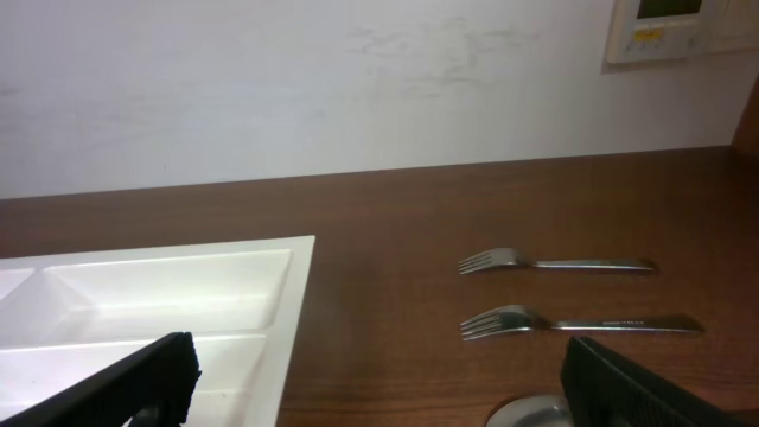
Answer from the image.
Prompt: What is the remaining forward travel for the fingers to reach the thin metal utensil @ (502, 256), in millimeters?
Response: Approximately 270 millimeters.

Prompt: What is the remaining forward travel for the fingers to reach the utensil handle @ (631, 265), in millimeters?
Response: Approximately 246 millimeters.

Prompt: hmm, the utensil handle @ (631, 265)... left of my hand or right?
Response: Right.

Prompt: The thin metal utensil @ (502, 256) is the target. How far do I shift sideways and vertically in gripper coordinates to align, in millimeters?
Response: Right by 128 millimeters; down by 135 millimeters.

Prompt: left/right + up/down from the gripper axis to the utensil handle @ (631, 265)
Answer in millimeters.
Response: Right by 247 millimeters; down by 130 millimeters.

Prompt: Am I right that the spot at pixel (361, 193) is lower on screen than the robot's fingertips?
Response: No.

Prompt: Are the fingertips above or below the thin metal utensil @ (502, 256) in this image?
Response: Below.

